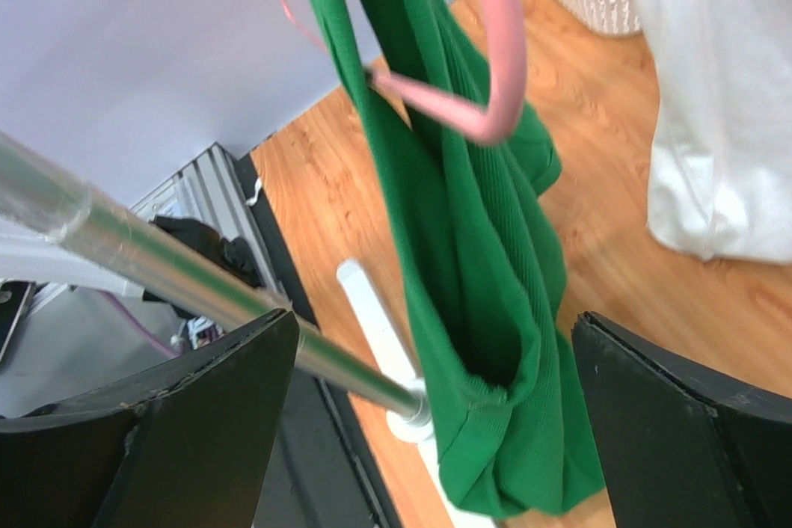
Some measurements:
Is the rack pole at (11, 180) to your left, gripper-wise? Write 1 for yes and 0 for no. 1
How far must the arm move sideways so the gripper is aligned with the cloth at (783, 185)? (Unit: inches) 9.8 inches right
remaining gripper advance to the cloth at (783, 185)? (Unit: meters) 0.180 meters
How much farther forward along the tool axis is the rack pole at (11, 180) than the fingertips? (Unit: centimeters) 2.1 centimeters
